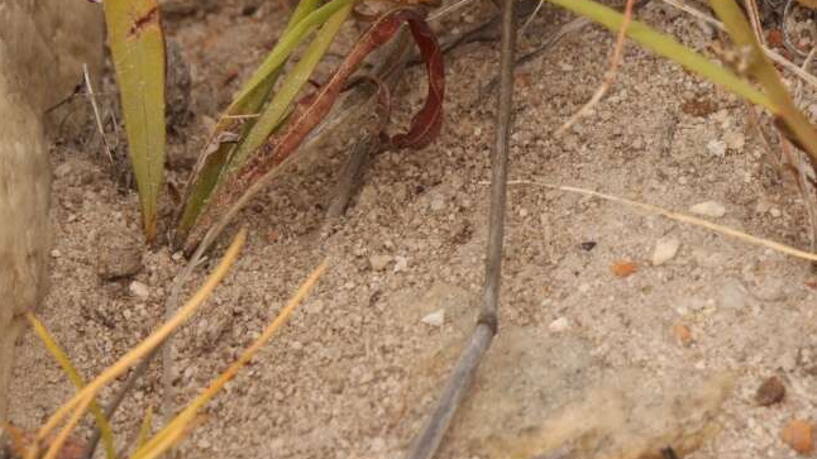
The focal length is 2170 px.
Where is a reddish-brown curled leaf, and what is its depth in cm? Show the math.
Position in the image: (435, 82)
Endpoints: (423, 147), (424, 18)
Span in pixels = sqrt((424 - 423)^2 + (147 - 18)^2) = 129 px
True span ≈ 1.5 cm
Distance from the camera = focal length * true span / span in pixels = 2170 * 1.5 / 129 = 25.2 cm
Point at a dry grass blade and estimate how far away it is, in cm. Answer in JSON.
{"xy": [161, 438], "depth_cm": 21.1}
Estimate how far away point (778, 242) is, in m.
0.235
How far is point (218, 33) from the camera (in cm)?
29.3
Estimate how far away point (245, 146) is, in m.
0.243
